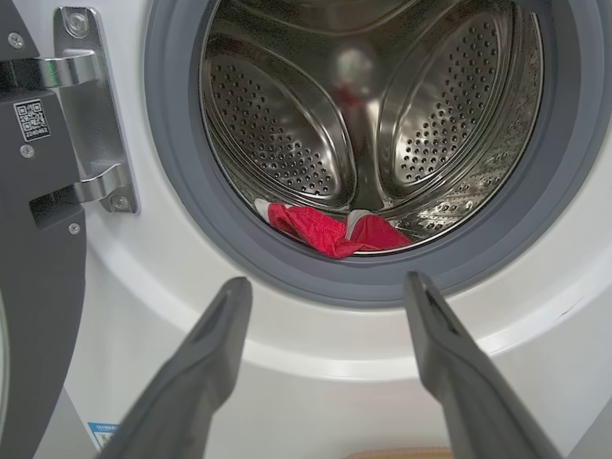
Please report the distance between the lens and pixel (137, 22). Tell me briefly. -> From the lens, pixel (137, 22) is about 22cm away.
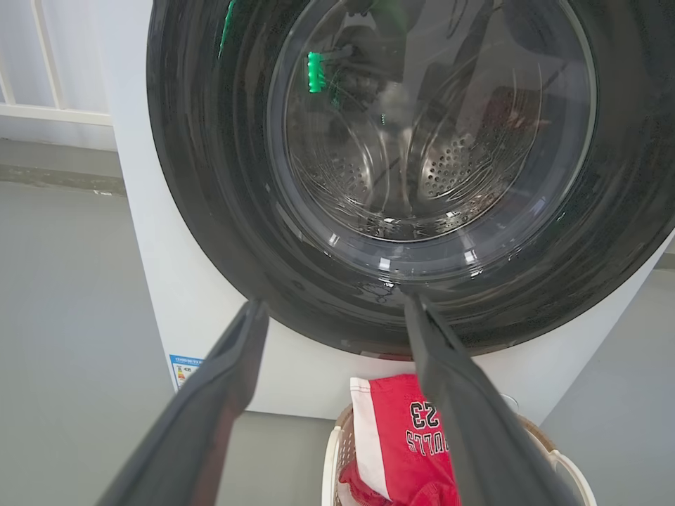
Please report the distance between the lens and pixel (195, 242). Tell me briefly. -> From the lens, pixel (195, 242) is about 36cm away.
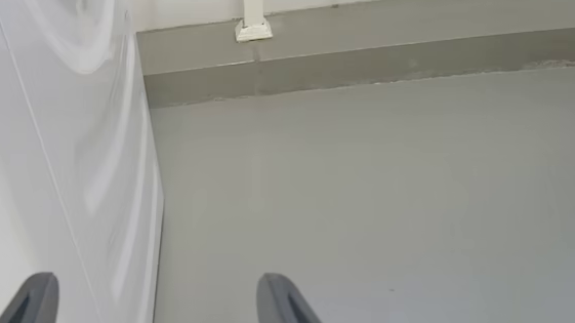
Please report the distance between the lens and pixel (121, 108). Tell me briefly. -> From the lens, pixel (121, 108) is about 44cm away.
